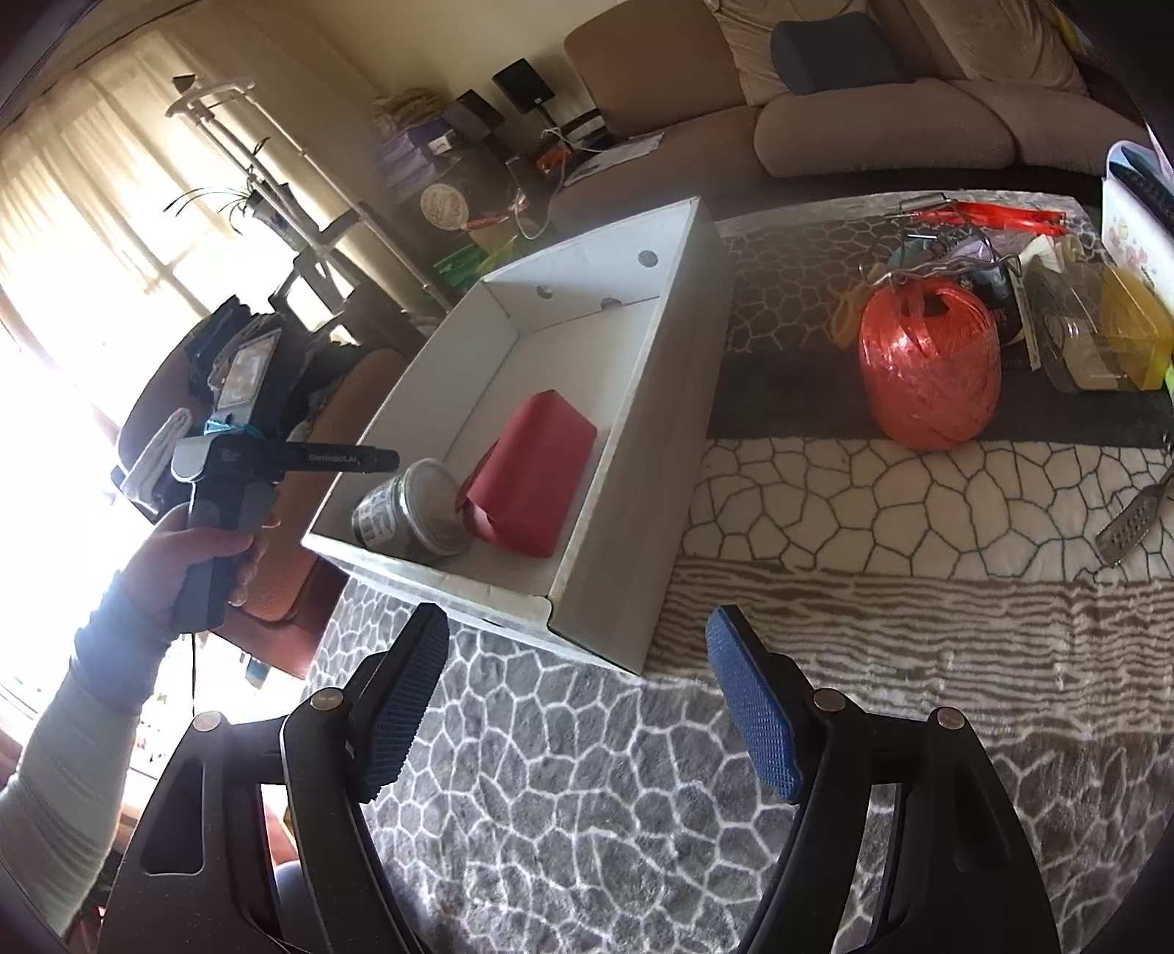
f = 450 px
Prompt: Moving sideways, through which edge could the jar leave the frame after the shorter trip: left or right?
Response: Left.

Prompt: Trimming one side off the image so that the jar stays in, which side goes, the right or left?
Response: Right.

